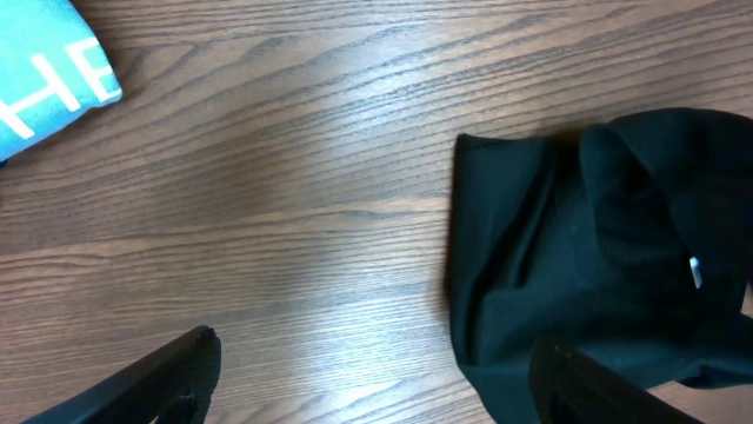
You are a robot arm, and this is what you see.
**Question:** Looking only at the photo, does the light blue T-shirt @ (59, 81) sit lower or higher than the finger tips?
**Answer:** In the photo, the light blue T-shirt @ (59, 81) appears higher than the finger tips.

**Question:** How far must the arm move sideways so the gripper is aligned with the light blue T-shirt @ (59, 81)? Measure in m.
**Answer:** 0.157 m to the left or so.

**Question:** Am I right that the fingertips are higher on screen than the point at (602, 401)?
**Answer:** Yes.

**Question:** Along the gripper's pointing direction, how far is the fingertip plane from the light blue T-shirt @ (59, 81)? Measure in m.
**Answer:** Roughly 0.125 m ahead of the tips.

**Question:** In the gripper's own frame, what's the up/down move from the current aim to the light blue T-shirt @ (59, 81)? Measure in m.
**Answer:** 0.048 m up in the wrist view.

